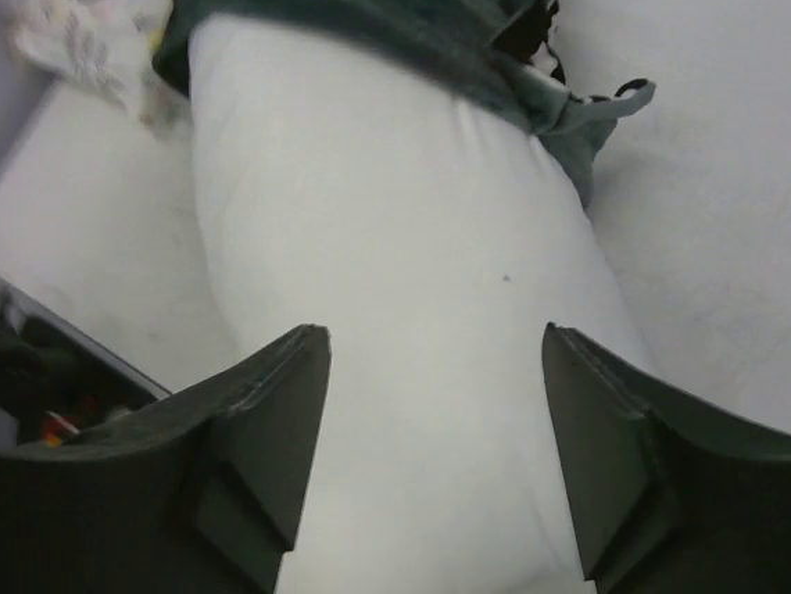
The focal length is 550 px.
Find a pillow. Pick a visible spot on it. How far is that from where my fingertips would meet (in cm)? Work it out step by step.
Where the fingertips would meet: pixel (424, 328), depth: about 14.9 cm
Pillow: pixel (378, 211), depth: about 33.5 cm
Ahead = object depth - fingertip depth = 33.5 - 14.9 = 18.6 cm
Right of the fingertips: about -3.2 cm
Down from the fingertips: about -4.8 cm
Distance = sqrt(ahead^2 + right^2 + down^2) = sqrt(18.6^2 + (-3.2)^2 + (-4.8)^2) = 19.5 cm
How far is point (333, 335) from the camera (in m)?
0.329
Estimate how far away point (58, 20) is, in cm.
59.8
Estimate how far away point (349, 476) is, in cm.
32.1
